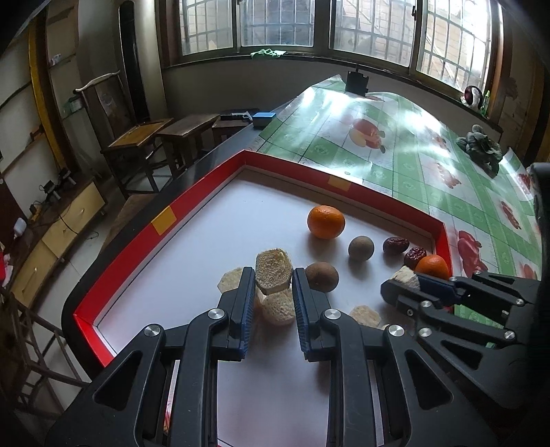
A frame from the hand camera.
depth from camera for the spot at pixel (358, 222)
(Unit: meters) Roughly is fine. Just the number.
0.21
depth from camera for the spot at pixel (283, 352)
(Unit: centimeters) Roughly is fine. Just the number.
12
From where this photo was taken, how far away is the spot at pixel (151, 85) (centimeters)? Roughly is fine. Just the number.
122
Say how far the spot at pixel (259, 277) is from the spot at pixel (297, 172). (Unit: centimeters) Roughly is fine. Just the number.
16
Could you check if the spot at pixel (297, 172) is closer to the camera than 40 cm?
yes
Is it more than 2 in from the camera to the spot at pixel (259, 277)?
yes
